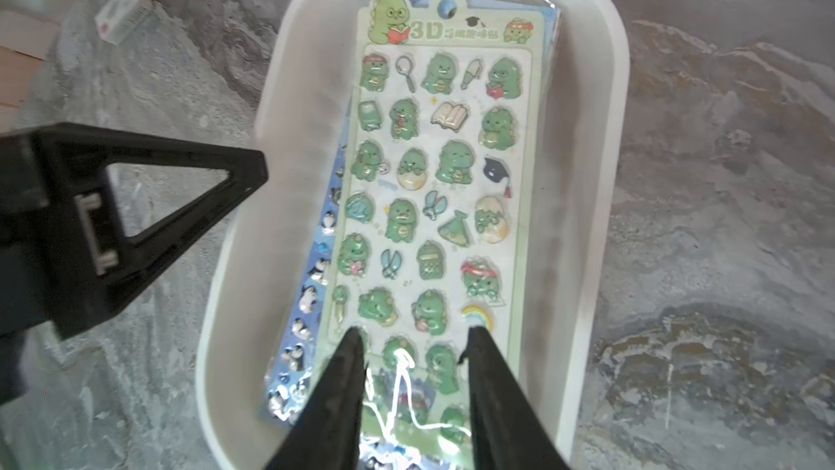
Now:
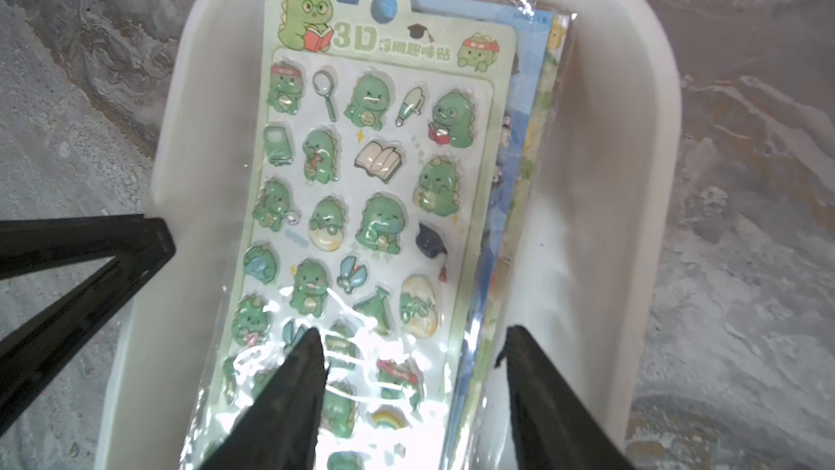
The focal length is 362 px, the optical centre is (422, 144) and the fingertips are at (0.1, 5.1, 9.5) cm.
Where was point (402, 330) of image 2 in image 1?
[479, 240]
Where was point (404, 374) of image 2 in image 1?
[484, 272]
